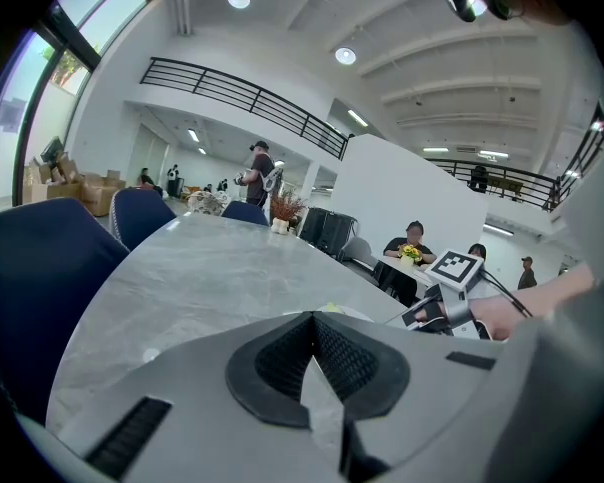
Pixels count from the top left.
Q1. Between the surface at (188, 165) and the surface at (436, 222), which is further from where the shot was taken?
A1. the surface at (188, 165)

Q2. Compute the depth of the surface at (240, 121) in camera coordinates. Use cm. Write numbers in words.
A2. two hundred eighty-five centimetres

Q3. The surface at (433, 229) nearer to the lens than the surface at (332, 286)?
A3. no

